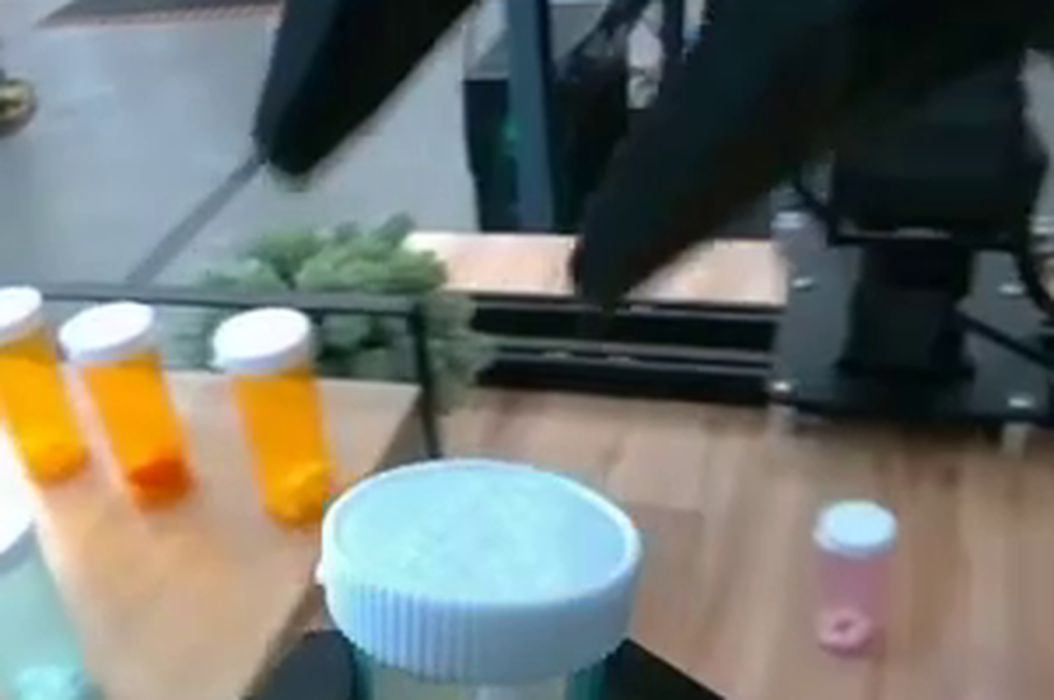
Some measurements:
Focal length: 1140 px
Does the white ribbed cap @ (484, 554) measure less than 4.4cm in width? Yes.
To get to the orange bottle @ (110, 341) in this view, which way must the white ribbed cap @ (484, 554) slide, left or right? left
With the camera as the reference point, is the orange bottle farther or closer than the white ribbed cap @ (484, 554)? farther
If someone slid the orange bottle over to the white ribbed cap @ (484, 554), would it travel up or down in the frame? down
